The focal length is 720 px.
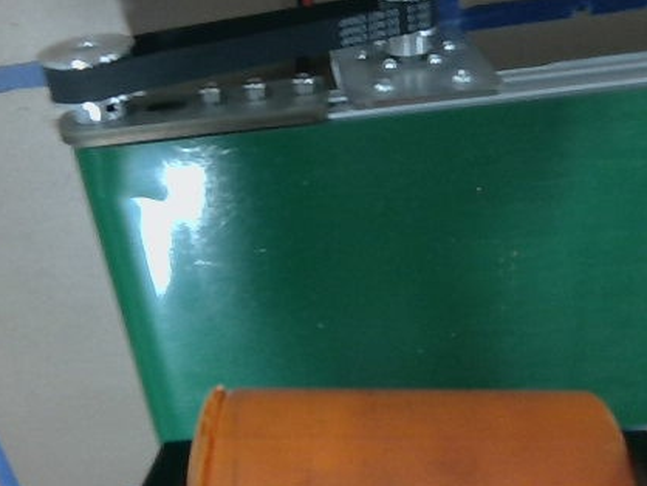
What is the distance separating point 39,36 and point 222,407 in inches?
7.31

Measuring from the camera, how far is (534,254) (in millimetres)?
248

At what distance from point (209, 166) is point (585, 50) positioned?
16.4cm

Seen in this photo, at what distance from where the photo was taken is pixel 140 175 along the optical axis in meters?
0.223

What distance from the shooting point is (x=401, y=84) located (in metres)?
0.224

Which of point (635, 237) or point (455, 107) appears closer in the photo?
point (455, 107)

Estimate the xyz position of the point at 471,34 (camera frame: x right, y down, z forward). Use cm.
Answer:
(5.8, -8.2, 27.8)

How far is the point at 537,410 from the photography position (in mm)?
143

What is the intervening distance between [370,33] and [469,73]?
34 millimetres

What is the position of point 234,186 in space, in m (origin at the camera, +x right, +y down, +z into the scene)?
(-0.028, -0.018, 0.227)

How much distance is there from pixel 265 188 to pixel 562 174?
9.7cm

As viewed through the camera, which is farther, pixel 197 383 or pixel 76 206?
pixel 76 206

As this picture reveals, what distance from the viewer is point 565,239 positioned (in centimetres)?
24.5

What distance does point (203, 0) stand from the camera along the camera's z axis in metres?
0.264

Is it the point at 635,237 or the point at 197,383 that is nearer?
the point at 635,237

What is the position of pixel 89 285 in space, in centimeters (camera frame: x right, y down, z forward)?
(-10.6, 1.9, 33.1)

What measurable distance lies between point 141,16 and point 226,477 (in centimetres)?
19.1

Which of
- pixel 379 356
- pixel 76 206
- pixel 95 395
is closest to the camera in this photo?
pixel 379 356

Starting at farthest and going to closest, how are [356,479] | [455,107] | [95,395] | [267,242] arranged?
[95,395], [267,242], [455,107], [356,479]

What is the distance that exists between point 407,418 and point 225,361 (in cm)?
13.3

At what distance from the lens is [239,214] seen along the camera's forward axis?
232mm

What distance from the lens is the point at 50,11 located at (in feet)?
0.864

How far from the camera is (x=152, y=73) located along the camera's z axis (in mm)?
212
